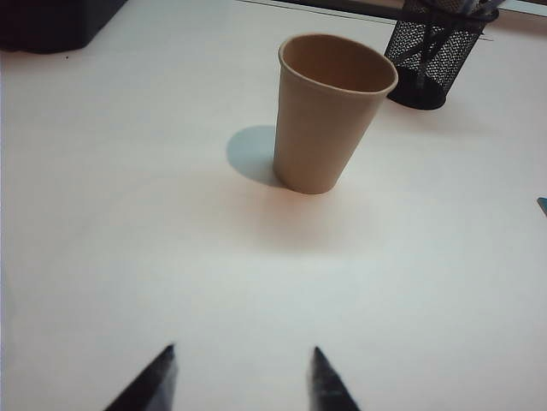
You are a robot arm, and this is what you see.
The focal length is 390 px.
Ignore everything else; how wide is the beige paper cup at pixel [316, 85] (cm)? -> around 6.1 cm
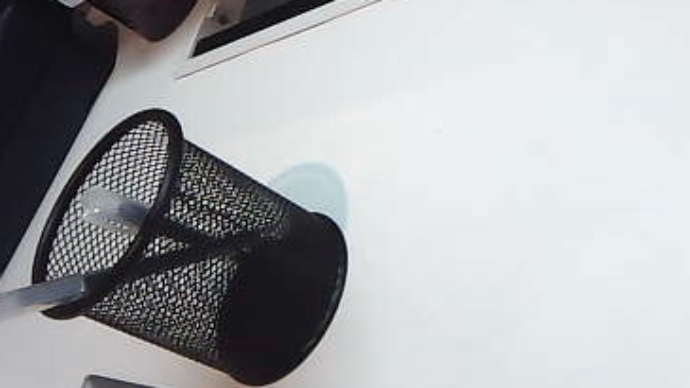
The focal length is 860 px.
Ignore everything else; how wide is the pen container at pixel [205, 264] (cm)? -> around 7.9 cm
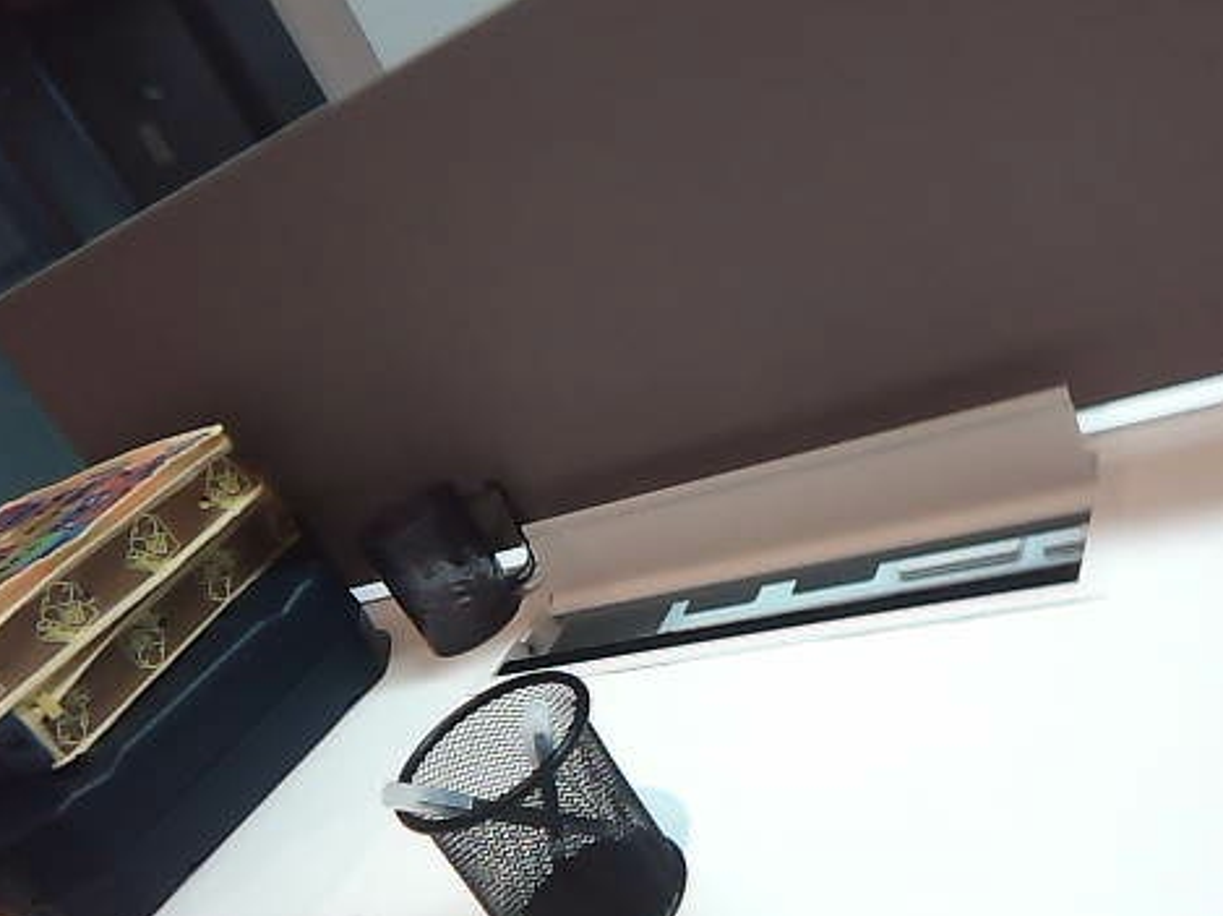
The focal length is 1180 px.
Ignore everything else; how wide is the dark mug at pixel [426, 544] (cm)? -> around 9.7 cm
